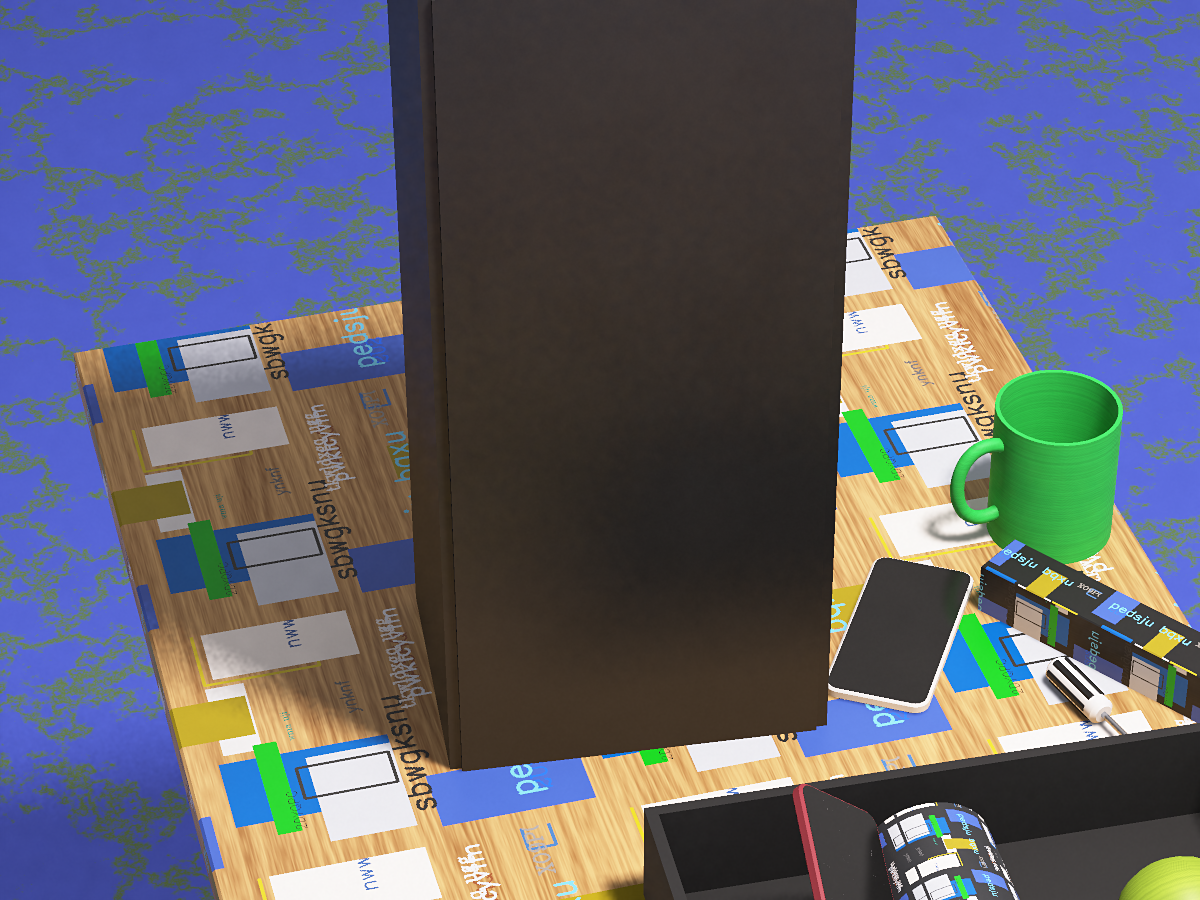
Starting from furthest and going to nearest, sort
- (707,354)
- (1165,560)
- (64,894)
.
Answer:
(1165,560) → (64,894) → (707,354)

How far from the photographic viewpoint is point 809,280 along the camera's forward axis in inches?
86.82

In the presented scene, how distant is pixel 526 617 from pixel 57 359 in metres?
2.088

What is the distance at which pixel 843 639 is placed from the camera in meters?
2.491

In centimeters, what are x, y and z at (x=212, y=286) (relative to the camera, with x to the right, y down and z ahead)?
(-47.2, -19.9, 443.6)

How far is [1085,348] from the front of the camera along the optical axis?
4322 millimetres

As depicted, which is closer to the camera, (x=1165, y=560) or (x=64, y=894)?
(x=64, y=894)

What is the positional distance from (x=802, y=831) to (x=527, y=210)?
0.406 metres

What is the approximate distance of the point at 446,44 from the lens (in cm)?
206.3

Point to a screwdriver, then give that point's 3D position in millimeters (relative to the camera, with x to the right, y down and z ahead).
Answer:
(1081, 692), at (322, 162, 2431)

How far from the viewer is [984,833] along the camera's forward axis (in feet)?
7.348

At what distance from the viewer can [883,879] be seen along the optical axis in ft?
7.232

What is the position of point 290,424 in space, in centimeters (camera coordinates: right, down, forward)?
(-23.0, -1.9, 270.3)

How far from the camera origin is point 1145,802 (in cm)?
234.3

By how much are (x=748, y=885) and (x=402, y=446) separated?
20.61 inches

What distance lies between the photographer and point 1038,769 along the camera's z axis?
2304 millimetres

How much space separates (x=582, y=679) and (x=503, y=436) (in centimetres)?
21.0

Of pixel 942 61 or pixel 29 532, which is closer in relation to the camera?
pixel 29 532
